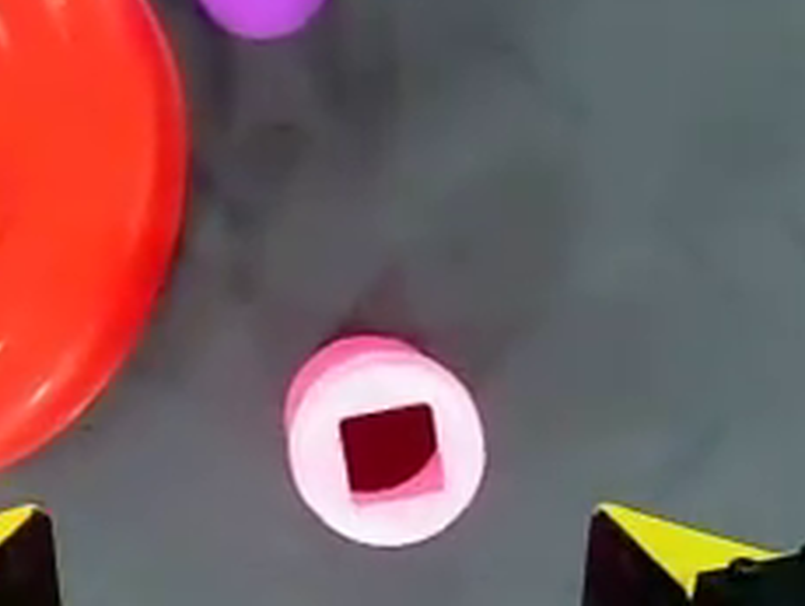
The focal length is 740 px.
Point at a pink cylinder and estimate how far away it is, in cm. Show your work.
Location: (383, 432)
Opposite edges: (288, 441), (481, 441)
Size in the image = 481 − 288 = 193 px
Real size ≈ 3.4 cm
Depth = focal length × real size ÷ size in the image = 740 × 3.4 ÷ 193 = 13.0 cm
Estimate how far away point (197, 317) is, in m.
0.18
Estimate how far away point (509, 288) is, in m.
0.18
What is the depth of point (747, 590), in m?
0.07
